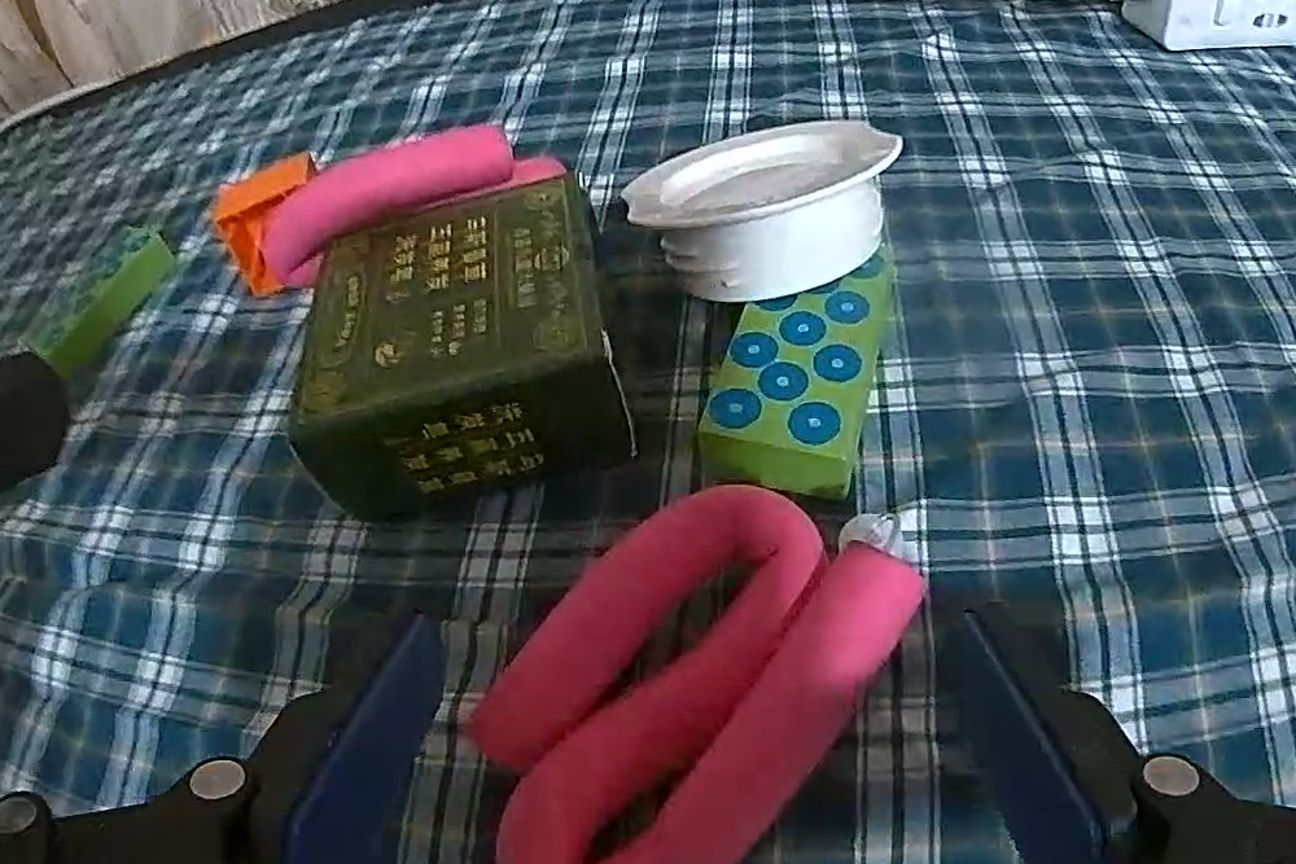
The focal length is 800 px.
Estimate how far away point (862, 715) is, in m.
0.12
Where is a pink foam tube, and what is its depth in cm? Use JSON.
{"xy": [748, 713], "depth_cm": 11.1}
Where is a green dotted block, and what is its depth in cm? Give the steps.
Pixel: (784, 415)
Opposite edges: (729, 347), (874, 378)
Span in the image = sqrt((874 - 729)**2 + (378 - 347)**2) = 148 px
Actual span ~ 2.9 cm
Depth = focal length * actual span / span in the image = 800 * 2.9 / 148 = 15.7 cm
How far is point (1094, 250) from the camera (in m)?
0.19
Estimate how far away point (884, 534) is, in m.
0.14
